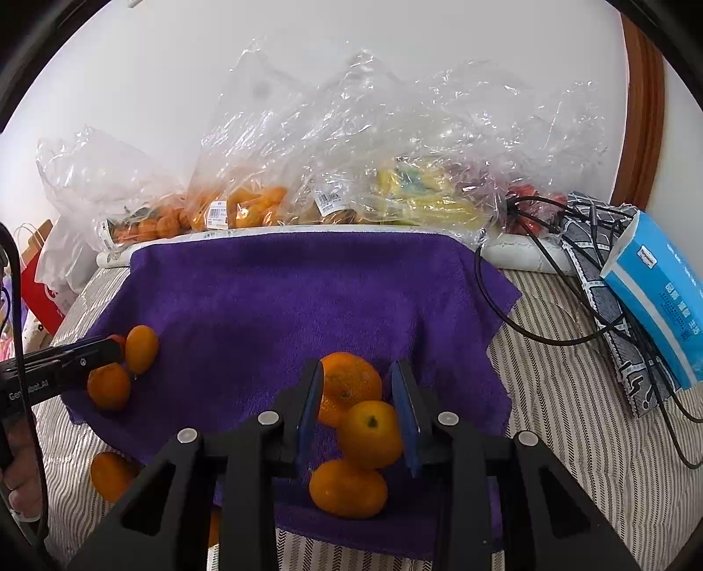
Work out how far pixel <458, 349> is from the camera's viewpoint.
14.2 cm
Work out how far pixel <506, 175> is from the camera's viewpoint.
21.3 cm
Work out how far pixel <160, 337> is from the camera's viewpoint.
20.2 cm
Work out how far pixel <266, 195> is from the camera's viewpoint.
30.1 cm
